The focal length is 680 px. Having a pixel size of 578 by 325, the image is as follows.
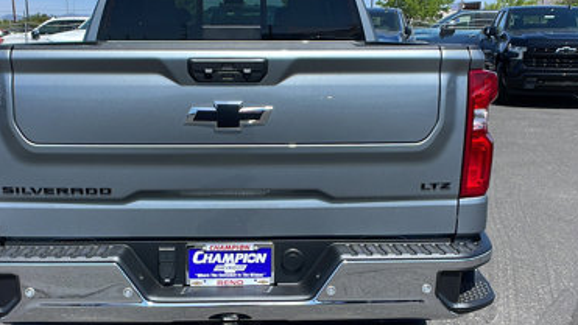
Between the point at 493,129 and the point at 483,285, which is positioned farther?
the point at 493,129

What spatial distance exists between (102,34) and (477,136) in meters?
2.42

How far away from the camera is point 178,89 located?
2596mm

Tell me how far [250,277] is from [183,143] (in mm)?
621

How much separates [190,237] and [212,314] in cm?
32

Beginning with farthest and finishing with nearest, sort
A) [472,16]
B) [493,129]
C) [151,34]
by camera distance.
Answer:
[472,16] > [493,129] > [151,34]

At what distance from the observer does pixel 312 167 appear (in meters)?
2.70

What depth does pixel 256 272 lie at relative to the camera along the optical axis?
2.78 m

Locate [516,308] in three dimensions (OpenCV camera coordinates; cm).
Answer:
(136, 88, 419)

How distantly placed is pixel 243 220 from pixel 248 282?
0.27 metres

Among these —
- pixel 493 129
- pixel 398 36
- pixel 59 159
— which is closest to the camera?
pixel 59 159

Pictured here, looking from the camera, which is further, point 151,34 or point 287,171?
point 151,34

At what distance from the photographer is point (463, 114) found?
2.74 meters

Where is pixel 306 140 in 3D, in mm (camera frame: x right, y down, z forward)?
(65, -85, 2659)

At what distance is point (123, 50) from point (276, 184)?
2.60ft

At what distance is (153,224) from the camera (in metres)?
2.68

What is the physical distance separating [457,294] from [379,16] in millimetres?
15813

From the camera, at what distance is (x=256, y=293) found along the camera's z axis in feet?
9.04

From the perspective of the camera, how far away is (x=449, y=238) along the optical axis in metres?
2.85

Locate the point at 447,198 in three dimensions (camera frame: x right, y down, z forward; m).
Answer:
(0.64, 0.14, 2.79)

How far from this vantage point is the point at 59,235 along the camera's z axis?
267 centimetres

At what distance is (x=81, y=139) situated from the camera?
258 cm
